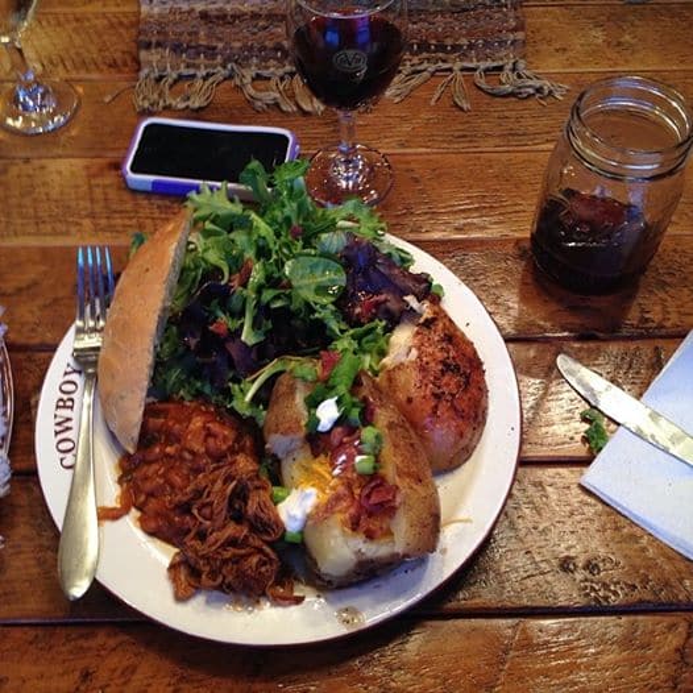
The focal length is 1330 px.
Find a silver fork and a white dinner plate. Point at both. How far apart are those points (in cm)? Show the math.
Silver fork: pixel (82, 473), depth ≈ 76.7 cm
White dinner plate: pixel (324, 606), depth ≈ 72.6 cm
Offset in the image plane ≈ 15.7 cm
Depth offset = 76.7 - 72.6 = 4.1 cm
Straight-line distance = sqrt(offset in the image plane^2 + depth offset^2) = sqrt(15.7^2 + 4.1^2) = 16.2 cm
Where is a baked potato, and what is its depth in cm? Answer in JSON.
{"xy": [348, 494], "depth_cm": 70.8}
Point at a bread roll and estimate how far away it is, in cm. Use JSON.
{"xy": [137, 328], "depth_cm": 77.2}
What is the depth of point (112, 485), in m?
0.77
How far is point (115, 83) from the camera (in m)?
1.04
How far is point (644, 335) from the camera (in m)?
0.89
